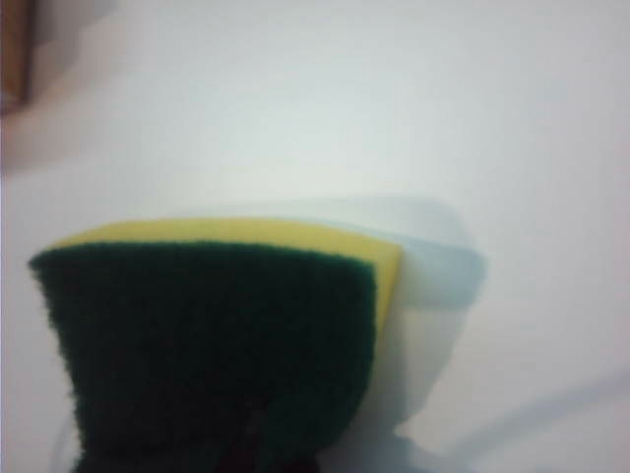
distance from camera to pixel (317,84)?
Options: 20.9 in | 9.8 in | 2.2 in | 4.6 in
4.6 in

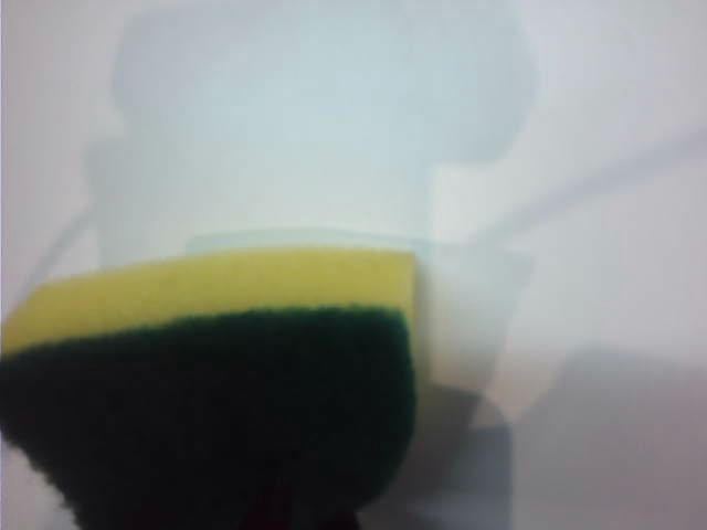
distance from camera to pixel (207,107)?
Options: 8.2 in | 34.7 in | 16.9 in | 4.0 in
4.0 in

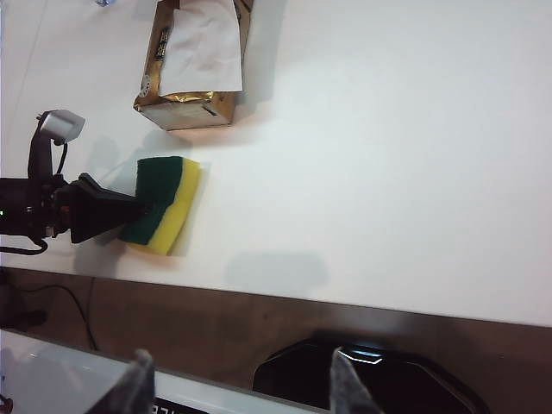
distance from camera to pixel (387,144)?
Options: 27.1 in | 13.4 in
13.4 in

